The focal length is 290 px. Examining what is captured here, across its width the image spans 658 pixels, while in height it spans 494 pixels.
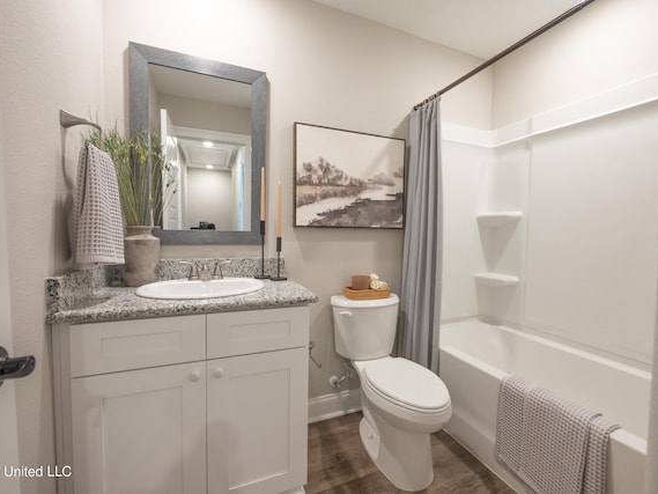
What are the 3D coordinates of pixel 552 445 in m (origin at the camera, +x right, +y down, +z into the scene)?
(0.88, 0.79, 1.11)

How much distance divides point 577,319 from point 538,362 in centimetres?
36

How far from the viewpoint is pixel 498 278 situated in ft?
6.81

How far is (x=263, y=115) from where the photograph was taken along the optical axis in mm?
1602

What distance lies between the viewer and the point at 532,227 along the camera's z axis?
1.93 meters

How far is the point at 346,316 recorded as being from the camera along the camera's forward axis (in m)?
1.63

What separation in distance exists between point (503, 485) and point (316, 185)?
69.8 inches

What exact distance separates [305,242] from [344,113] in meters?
0.83

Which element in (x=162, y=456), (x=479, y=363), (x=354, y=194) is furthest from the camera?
(x=354, y=194)

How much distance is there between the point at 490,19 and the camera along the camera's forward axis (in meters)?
1.77

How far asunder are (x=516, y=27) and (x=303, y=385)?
8.15 ft

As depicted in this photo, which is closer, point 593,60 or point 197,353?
point 197,353

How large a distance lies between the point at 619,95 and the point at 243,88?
203 cm

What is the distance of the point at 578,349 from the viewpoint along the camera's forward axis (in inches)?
65.7

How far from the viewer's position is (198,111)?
156 centimetres

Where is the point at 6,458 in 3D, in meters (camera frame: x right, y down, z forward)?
(-0.54, 0.36, 0.51)

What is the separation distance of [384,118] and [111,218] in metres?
1.59

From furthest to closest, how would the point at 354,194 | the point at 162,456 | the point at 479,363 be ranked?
the point at 354,194 > the point at 479,363 > the point at 162,456

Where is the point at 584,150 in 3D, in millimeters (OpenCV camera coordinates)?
(1526, -571, 1662)

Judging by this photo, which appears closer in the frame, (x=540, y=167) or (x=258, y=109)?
(x=258, y=109)

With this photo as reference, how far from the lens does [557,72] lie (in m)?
1.82

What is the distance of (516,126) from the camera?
205cm

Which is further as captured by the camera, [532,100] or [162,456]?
[532,100]
